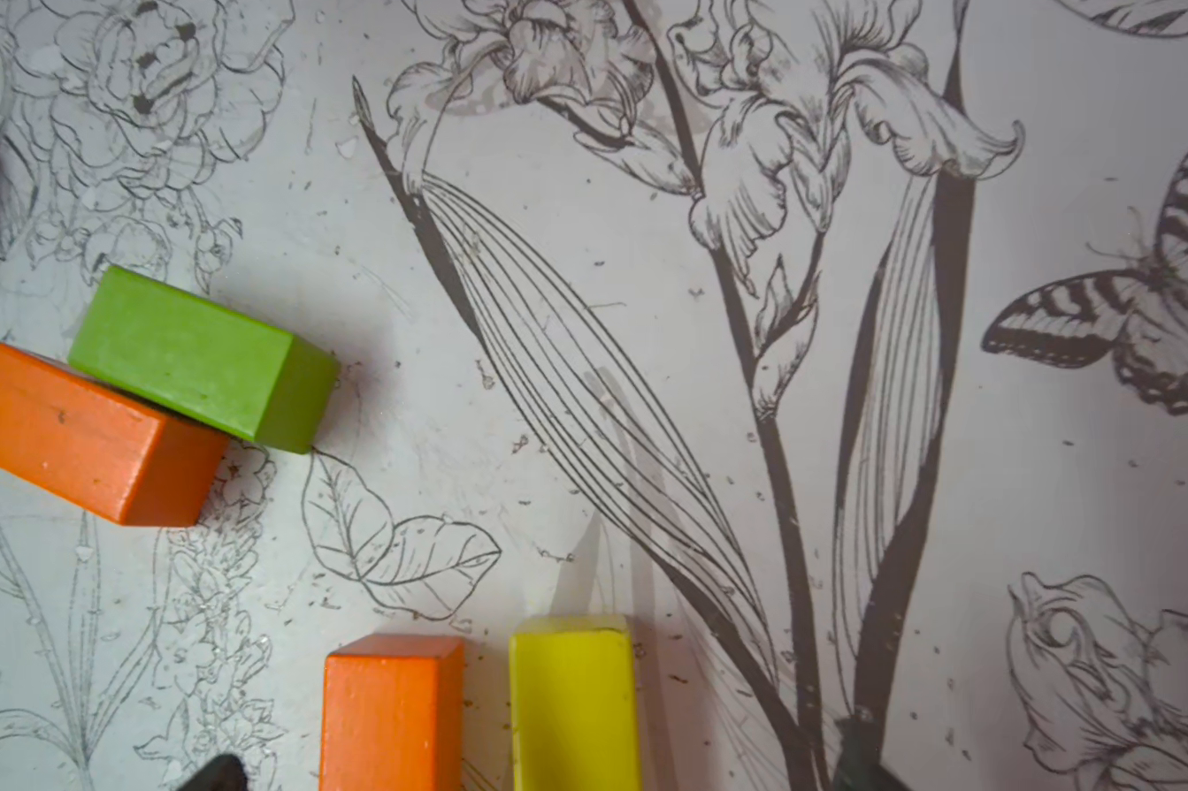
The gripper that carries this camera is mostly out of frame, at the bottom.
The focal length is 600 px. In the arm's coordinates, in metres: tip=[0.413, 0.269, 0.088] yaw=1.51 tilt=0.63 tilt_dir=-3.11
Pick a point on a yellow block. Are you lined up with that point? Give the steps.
Yellow block: pixel (571, 657)
Going straight down, the gripper lands at: (552, 714)
Offset right in the picture ~ 0.004 m
Offset up in the picture ~ 0.012 m
Picture right, in the arm's axes = (cos(yaw), sin(yaw)) = (cos(1.51), sin(1.51)) = (0.061, 0.998)
Picture up, in the arm's axes = (-sin(yaw), cos(yaw)) = (-0.998, 0.061)
Move = offset right * picture right + offset up * picture up = 0.004 * (0.061, 0.998) + 0.012 * (-0.998, 0.061) = (-0.012, 0.005) m
New position = tip + move = (0.413, 0.269) + (-0.012, 0.005) = (0.401, 0.274) m
Length of the move = sqrt((-0.012)**2 + 0.005**2) = 0.013 m
Lined up (within 0.02 m)? 0.013 < 0.02, so yes
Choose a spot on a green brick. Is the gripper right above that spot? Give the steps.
Green brick: pixel (164, 344)
Going straight down, the gripper lands at: (552, 714)
Offset right in the picture ~ -0.106 m
Offset up in the picture ~ 0.087 m
Picture right, in the arm's axes = (cos(yaw), sin(yaw)) = (cos(1.51), sin(1.51)) = (0.061, 0.998)
Picture up, in the arm's axes = (-sin(yaw), cos(yaw)) = (-0.998, 0.061)
Move = offset right * picture right + offset up * picture up = -0.106 * (0.061, 0.998) + 0.087 * (-0.998, 0.061) = (-0.093, -0.100) m
New position = tip + move = (0.413, 0.269) + (-0.093, -0.100) = (0.320, 0.169) m
Length of the move = sqrt((-0.093)**2 + (-0.100)**2) = 0.137 m
Lined up (within 0.02 m)? 0.137 >= 0.02, so no
